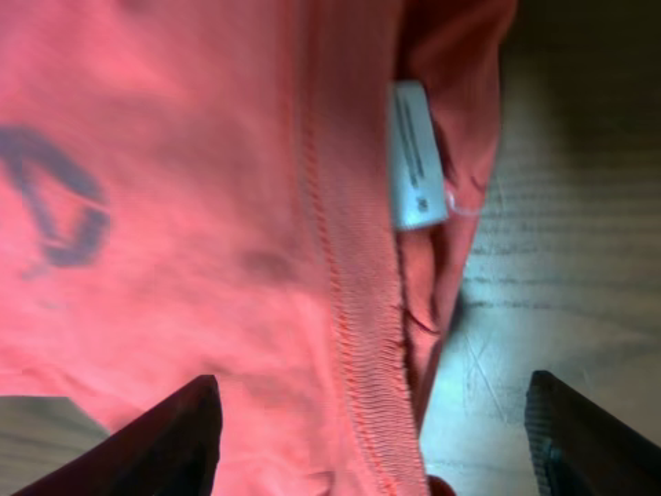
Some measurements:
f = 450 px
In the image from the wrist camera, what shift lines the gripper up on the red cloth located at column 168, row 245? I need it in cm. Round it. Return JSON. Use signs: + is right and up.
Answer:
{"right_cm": -7, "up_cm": 1}
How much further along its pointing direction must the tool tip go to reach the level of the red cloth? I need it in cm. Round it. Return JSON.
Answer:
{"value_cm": 7}
